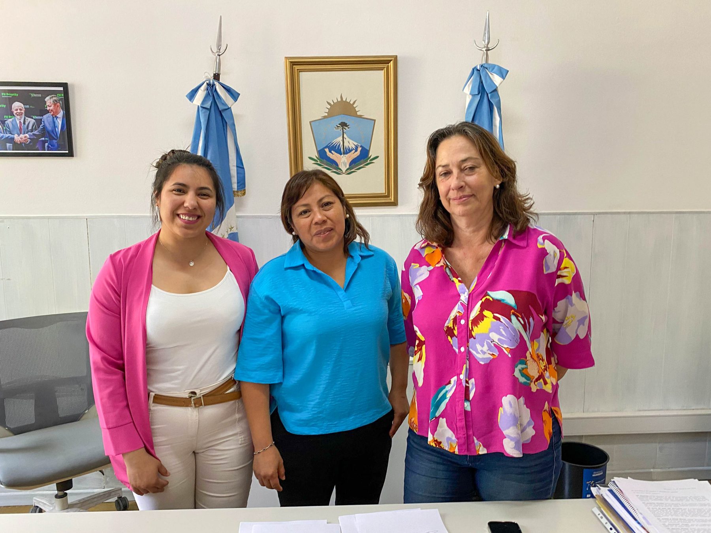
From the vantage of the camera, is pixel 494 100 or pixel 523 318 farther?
pixel 494 100

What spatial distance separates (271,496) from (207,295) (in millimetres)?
1498

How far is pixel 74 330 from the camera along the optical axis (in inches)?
84.0

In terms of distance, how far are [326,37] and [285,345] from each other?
1751 mm

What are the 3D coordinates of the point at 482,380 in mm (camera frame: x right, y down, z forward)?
(305, 273, 1157)

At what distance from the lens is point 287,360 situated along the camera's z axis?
1366 millimetres

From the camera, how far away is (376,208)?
8.51 ft

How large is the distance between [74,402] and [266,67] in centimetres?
182

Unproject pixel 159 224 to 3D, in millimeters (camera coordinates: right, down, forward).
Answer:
(-968, -210, 2383)

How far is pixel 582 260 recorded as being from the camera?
102 inches

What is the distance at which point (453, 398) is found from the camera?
1.19m

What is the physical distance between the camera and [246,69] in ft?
8.05

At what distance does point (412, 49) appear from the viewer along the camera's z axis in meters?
2.46

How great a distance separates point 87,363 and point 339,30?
198 cm

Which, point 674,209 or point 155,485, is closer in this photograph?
point 155,485

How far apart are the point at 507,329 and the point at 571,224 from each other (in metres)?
1.69

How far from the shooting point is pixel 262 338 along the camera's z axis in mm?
1346

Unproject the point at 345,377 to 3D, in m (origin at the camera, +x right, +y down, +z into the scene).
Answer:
(-0.03, 0.31, 1.33)

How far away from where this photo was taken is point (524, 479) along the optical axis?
1.18 m

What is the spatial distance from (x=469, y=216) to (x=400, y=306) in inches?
16.6
